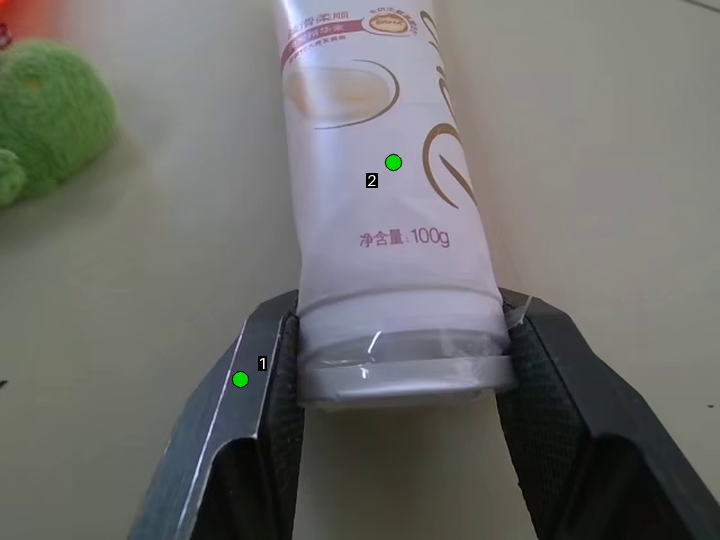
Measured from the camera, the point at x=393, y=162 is 9.2 cm away.
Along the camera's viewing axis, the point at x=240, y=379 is 6.5 cm out.
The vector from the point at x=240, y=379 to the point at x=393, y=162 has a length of 5.3 cm.
